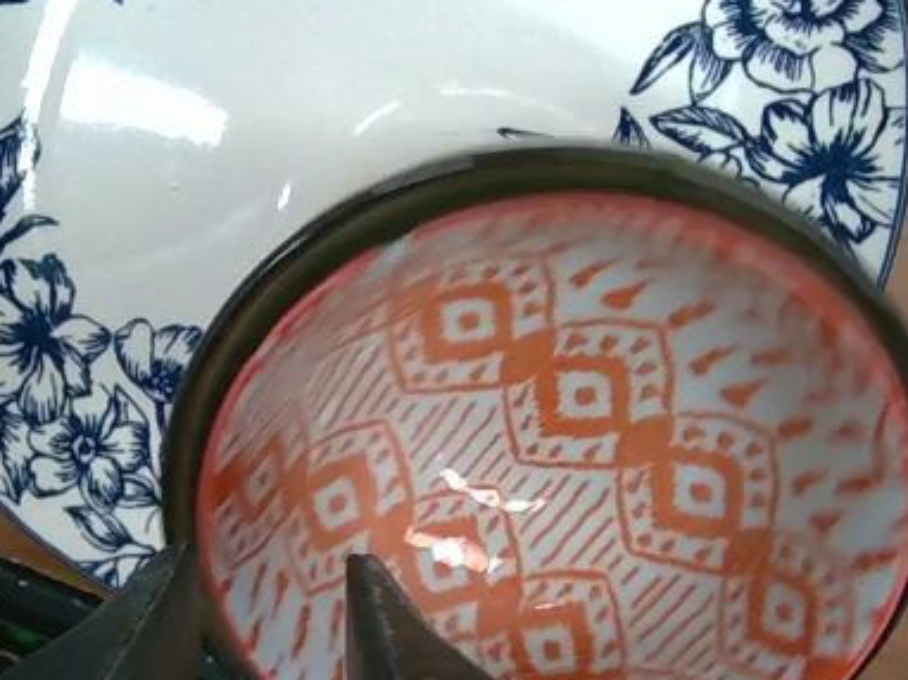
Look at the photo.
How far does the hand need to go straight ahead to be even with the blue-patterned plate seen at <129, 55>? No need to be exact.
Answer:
0.11 m
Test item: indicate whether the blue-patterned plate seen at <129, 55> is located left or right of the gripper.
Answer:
left
